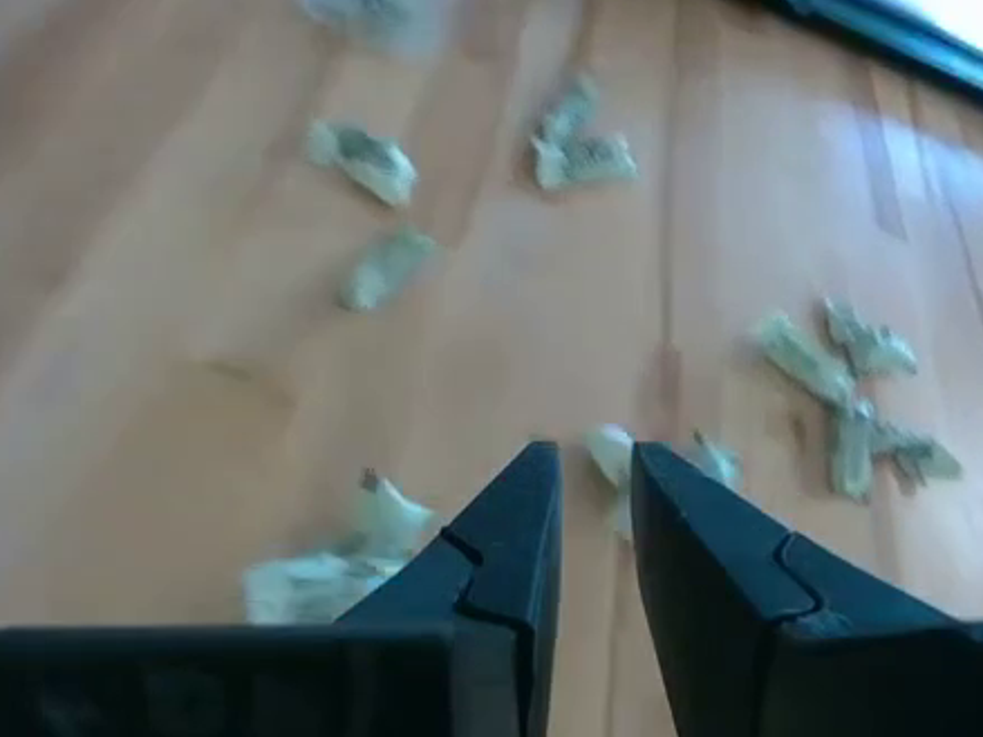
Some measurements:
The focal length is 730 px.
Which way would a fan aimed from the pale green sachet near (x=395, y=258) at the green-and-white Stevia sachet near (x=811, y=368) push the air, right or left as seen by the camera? right
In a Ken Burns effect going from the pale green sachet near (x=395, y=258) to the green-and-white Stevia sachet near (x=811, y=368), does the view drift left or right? right
